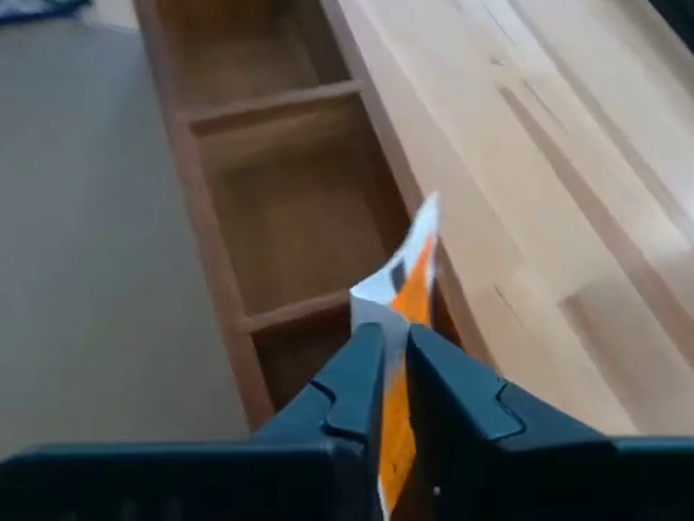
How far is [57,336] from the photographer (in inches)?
7.12

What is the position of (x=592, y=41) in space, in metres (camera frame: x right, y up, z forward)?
(0.146, 0.131, 0.276)

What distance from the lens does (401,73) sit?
0.811ft

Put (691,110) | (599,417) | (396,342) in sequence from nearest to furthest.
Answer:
(396,342) → (599,417) → (691,110)

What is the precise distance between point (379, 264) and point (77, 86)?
16.1cm

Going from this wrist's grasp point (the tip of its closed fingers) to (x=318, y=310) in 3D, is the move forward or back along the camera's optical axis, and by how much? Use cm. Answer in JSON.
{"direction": "forward", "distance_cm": 4.0}

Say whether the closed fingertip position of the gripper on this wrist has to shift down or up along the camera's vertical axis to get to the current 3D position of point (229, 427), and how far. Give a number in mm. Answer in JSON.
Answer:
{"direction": "down", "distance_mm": 45}

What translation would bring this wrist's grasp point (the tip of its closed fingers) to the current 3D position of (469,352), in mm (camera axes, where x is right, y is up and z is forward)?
(26, -10, 40)

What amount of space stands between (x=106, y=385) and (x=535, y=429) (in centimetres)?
16.7

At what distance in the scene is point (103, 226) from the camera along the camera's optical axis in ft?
0.648

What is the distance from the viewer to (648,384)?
0.691 ft

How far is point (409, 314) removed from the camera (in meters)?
0.111

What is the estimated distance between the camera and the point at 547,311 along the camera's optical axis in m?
0.215

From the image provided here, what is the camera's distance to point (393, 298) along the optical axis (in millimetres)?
106

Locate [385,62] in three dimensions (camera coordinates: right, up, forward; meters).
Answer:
(0.020, 0.104, 0.248)

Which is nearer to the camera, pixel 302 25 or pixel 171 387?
pixel 171 387

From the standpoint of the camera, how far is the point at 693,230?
0.793 feet

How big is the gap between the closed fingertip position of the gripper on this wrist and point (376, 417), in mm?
35

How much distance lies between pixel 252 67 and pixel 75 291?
0.128 m

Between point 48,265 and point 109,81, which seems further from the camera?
point 109,81

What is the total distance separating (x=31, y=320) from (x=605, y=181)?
0.896ft

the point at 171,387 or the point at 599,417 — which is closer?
the point at 171,387

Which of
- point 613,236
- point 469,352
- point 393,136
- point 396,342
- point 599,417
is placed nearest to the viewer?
point 396,342

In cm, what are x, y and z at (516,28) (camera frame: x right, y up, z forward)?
(9.9, 13.5, 27.0)

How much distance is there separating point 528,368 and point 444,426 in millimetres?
146

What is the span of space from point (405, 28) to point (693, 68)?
0.594 ft

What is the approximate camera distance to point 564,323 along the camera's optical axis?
0.703ft
